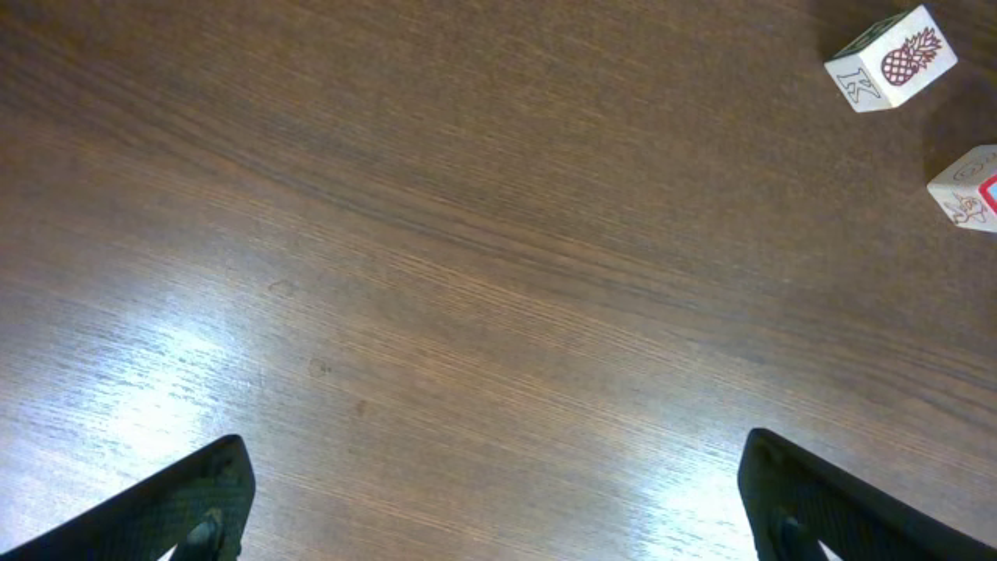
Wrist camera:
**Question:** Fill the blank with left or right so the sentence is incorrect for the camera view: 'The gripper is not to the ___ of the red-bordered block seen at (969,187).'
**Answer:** left

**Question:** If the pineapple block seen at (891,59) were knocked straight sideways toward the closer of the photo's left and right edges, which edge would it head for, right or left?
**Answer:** right

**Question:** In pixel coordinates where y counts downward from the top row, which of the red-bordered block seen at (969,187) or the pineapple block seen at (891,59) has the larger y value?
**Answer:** the red-bordered block

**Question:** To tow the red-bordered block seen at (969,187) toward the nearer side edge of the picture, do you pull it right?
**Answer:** yes

